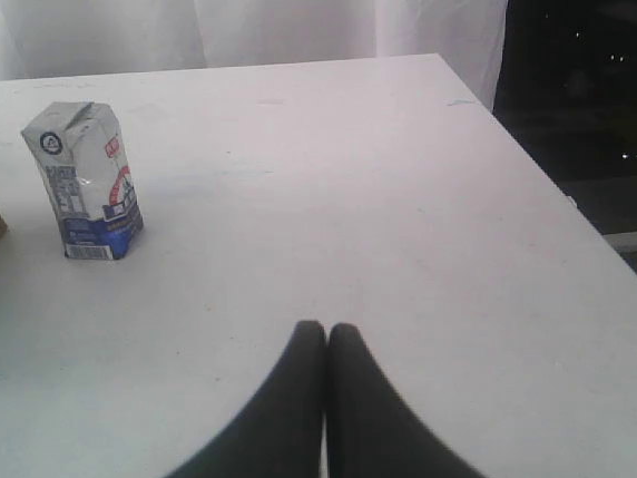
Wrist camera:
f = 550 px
How far away does the carton seen at (81, 182) sit from the point where this was shot? Answer: Around 36.3 cm.
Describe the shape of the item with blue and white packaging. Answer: It is a tall rectangular block.
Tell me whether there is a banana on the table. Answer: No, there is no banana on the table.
Estimate the depth separation of pixel (608, 381) relative to pixel (315, 475). Answer: Around 23.0 cm.
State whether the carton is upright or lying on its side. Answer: The carton is standing upright.
Is pixel (495, 374) or pixel (317, 436) the nearer one? Answer: Pixel (317, 436).
Give an estimate of the distance between the carton seen at (81, 182) and pixel (608, 381). Answer: Around 33.6 cm.
